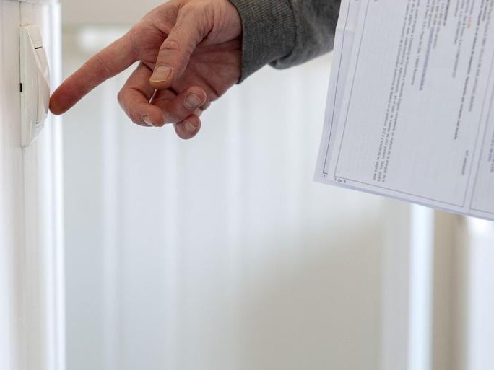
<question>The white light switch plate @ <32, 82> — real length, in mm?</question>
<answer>It's 85 millimetres long.</answer>
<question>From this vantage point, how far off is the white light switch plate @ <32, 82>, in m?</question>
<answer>Looks like 0.805 metres.</answer>
